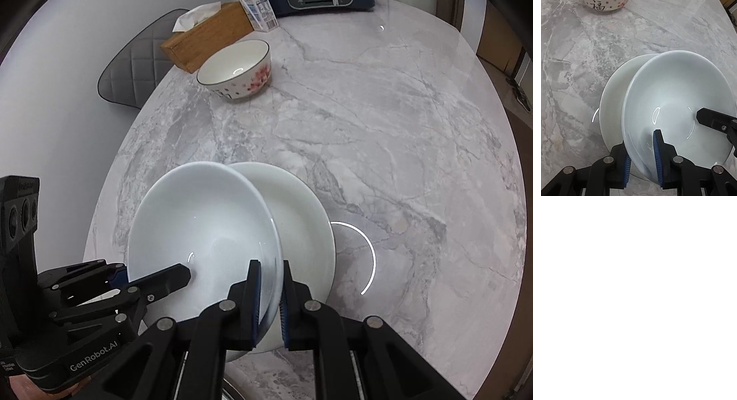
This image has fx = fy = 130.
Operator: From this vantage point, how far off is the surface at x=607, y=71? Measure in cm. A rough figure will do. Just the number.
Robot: 22
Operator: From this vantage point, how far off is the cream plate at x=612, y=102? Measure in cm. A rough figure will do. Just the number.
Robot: 16
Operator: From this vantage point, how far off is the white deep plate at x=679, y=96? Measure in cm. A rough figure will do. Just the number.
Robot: 16
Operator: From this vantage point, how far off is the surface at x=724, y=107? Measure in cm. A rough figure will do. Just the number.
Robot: 14
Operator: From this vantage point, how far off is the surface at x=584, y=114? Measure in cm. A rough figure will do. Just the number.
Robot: 20
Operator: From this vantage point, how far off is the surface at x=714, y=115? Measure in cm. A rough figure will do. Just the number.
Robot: 14
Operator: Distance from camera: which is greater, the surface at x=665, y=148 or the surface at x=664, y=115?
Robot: surface at x=664, y=115
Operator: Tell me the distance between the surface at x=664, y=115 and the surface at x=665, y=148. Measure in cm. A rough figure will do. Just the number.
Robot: 7
